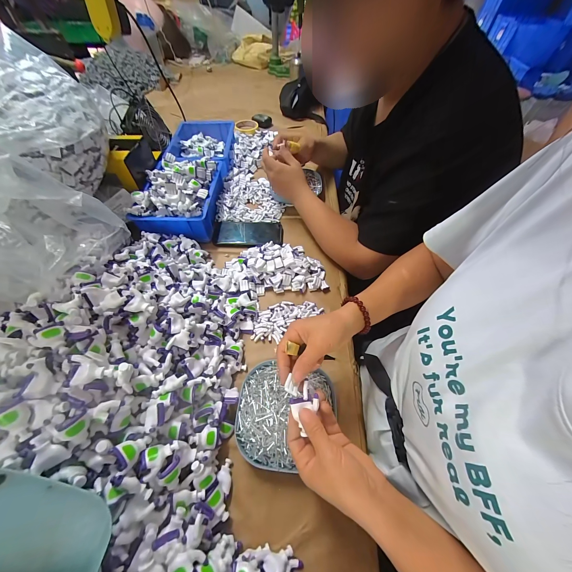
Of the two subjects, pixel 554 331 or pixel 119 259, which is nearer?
pixel 554 331

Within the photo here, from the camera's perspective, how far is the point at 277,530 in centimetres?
30.4

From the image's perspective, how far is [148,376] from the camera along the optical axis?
0.32 m

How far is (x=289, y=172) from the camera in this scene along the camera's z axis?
0.55 meters

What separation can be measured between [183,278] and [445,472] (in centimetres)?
46.6

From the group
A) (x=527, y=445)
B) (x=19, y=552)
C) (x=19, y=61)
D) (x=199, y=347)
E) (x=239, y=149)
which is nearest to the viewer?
(x=527, y=445)

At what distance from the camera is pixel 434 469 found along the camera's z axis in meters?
0.22

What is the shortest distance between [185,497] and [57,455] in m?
0.14

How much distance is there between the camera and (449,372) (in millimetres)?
207

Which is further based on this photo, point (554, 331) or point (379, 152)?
point (379, 152)

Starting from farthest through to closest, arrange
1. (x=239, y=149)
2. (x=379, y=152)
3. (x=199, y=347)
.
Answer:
(x=239, y=149), (x=379, y=152), (x=199, y=347)

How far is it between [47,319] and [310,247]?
18.82 inches

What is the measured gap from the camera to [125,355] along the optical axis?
32.7cm

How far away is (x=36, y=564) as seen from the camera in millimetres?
219

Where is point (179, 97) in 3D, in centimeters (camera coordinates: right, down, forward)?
(-54.2, -95.8, 122.4)

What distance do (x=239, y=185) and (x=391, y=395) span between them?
64.7 cm

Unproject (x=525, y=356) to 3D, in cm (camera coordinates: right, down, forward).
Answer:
(16.5, 4.9, 16.6)

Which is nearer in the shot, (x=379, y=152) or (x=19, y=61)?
(x=379, y=152)

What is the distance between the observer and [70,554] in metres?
0.22

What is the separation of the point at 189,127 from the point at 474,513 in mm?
1116

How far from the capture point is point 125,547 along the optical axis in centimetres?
25.5

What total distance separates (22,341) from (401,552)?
455 mm

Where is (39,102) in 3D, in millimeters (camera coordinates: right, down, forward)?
(-456, -340, 446)
